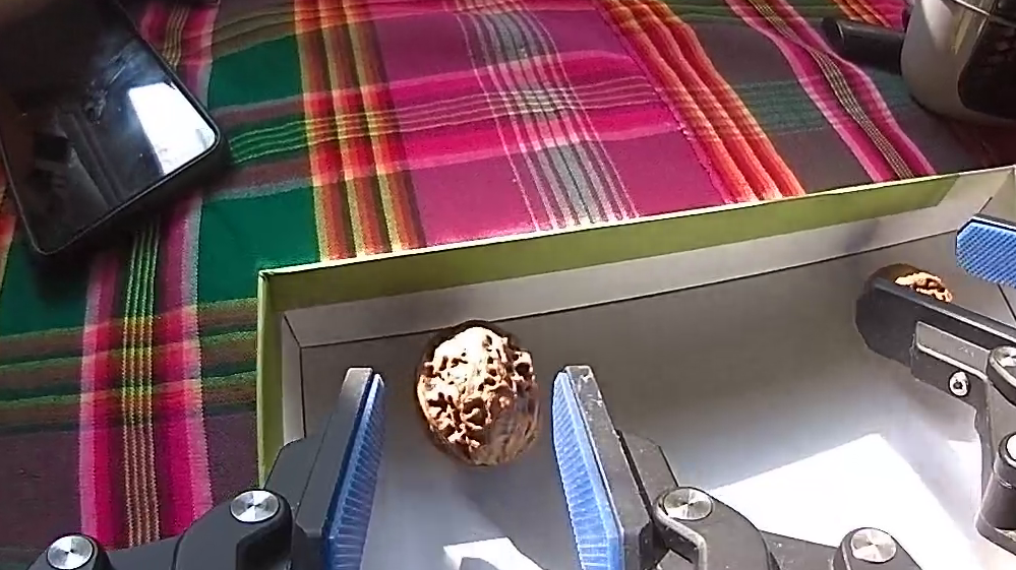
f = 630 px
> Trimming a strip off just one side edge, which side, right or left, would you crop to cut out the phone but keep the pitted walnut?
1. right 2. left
2. left
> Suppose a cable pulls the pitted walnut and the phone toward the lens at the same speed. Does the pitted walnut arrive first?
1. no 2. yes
2. yes
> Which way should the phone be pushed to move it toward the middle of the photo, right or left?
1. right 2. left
1. right
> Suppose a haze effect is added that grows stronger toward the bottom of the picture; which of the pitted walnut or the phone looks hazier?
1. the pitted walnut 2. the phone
1. the pitted walnut
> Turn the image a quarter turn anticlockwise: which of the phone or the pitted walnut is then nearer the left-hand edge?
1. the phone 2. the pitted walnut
1. the phone
